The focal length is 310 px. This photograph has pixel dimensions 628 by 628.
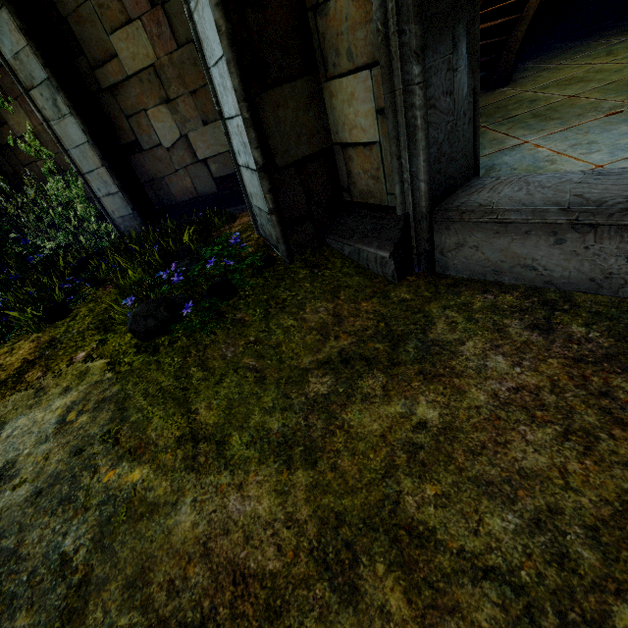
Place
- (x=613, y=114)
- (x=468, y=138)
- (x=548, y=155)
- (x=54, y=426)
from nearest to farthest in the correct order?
(x=54, y=426)
(x=468, y=138)
(x=548, y=155)
(x=613, y=114)

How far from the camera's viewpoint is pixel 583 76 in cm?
471

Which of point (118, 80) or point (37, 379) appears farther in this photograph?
point (118, 80)

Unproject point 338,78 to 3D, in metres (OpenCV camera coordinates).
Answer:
(0.18, -1.79, 2.40)

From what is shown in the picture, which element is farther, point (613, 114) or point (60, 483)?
point (613, 114)

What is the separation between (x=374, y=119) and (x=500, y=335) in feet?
5.78

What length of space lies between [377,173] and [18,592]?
3.26 meters

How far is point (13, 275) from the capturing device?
498 centimetres

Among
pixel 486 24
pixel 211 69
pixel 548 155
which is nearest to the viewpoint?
pixel 211 69

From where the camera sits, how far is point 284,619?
1166mm

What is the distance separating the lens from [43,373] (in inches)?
109

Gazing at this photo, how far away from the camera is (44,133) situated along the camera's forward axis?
5.52 metres

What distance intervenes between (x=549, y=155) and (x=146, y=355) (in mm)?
4121

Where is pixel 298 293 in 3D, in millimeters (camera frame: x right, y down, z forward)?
(-130, -172, 2684)

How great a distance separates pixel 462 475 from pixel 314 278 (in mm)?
1887

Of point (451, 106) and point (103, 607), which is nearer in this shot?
point (103, 607)

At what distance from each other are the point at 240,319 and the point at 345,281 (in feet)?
3.15

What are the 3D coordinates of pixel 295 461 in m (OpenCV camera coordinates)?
(-0.09, 0.77, 1.63)

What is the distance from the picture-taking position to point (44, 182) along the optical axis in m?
6.20

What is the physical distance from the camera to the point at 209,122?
4.49 metres

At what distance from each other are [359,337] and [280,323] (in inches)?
24.9

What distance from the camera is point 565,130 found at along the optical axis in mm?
3416

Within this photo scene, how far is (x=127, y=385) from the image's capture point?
2.25 m
